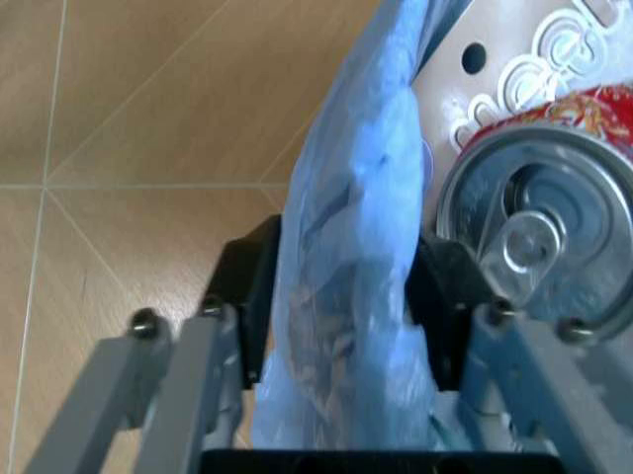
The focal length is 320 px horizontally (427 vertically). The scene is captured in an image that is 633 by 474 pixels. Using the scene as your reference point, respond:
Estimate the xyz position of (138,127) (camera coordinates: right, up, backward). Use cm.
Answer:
(-16.2, 7.8, -29.7)

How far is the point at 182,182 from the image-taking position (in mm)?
295

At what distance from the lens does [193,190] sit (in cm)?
29.5

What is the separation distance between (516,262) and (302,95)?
0.251 meters

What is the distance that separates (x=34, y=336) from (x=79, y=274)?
0.047m

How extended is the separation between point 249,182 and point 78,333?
0.170 m

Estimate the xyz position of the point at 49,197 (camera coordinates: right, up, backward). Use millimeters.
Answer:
(-227, 27, -275)

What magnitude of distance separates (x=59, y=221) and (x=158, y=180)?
0.084 meters

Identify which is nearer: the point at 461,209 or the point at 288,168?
the point at 461,209

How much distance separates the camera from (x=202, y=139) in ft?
0.998

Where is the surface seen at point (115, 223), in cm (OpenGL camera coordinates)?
(-17.3, 1.0, -28.0)

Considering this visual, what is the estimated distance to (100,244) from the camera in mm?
275

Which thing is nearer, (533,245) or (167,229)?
(533,245)

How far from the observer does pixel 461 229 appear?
0.135 meters

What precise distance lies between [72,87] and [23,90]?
40mm

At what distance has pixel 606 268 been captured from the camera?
116 millimetres

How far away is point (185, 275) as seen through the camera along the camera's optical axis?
0.282 m

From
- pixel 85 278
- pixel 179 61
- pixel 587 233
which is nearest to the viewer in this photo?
pixel 587 233

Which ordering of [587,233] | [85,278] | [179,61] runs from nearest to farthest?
[587,233] < [85,278] < [179,61]

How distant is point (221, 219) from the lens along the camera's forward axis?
0.295m

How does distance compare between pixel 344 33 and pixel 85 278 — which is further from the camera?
pixel 344 33

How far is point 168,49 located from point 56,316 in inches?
8.11

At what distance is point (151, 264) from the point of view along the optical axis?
0.915 feet
